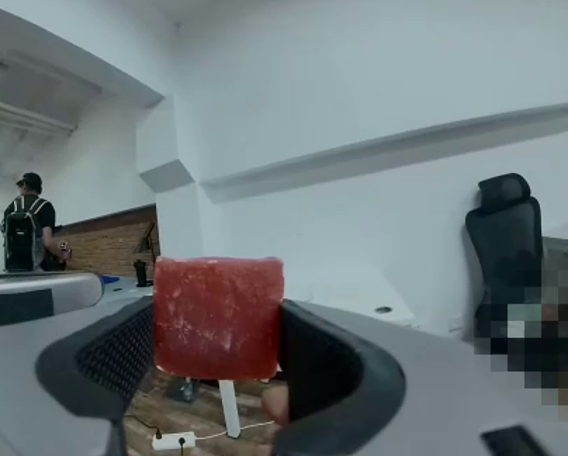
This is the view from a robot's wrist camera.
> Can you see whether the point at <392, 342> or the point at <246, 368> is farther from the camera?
The point at <246, 368>.
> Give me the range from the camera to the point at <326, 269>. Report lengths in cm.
134.7 centimetres.
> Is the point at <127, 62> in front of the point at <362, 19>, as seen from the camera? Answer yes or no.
Yes.
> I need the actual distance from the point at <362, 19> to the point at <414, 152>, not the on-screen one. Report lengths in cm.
91.5 centimetres.
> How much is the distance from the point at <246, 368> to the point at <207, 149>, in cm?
142.4 centimetres.
